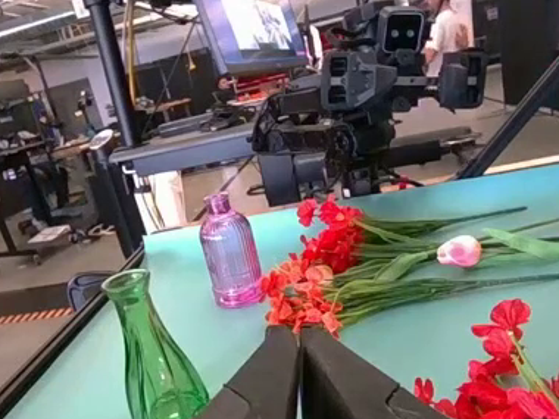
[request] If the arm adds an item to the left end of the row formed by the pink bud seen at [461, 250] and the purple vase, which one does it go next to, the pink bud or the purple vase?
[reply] the purple vase
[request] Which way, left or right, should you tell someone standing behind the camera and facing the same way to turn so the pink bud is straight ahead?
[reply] right
